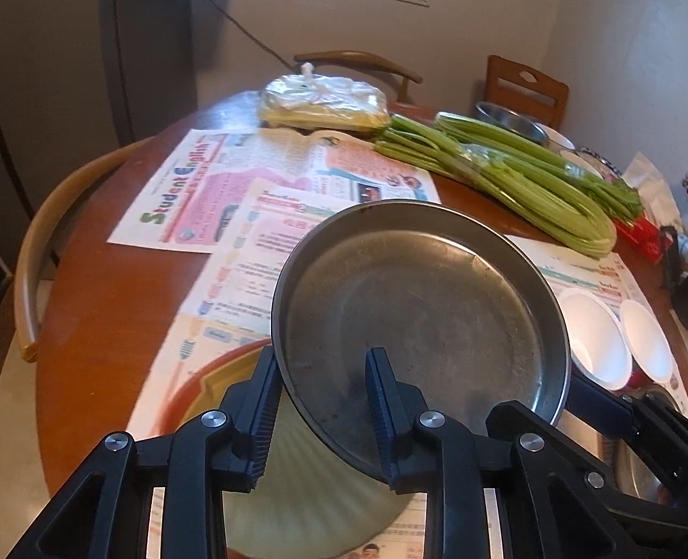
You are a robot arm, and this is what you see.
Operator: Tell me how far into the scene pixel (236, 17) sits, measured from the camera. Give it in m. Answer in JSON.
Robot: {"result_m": 0.925}
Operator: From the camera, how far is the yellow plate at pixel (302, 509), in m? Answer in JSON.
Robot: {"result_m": 0.163}
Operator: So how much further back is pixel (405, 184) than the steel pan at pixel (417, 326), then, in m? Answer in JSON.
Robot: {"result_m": 0.273}
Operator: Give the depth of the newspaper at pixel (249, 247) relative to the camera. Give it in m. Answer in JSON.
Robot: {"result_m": 0.308}
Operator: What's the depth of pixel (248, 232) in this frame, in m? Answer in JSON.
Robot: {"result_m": 0.319}
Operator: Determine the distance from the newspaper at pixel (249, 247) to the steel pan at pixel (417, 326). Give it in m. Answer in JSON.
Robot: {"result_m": 0.205}
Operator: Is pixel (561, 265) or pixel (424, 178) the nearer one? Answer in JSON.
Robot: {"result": "pixel (561, 265)"}
